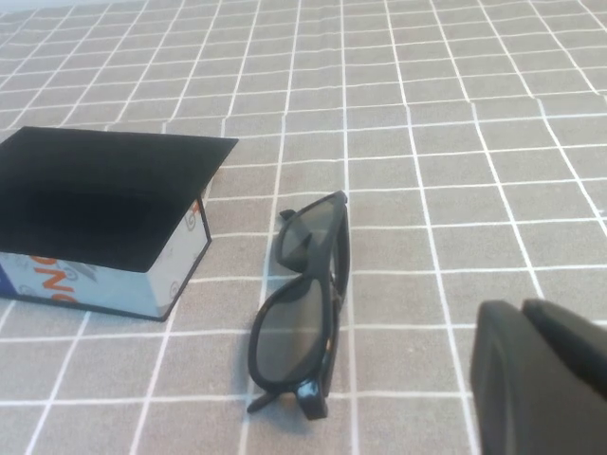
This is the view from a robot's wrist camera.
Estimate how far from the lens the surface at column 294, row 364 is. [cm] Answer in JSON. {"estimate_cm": 26.6}
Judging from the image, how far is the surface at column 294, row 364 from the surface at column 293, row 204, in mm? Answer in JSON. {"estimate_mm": 137}
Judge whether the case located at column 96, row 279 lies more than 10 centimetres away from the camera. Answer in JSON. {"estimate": true}
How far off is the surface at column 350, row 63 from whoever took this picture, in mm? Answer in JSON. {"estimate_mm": 528}
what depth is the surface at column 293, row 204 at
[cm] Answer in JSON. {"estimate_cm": 37.7}
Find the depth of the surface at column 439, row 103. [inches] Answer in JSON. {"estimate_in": 18.0}
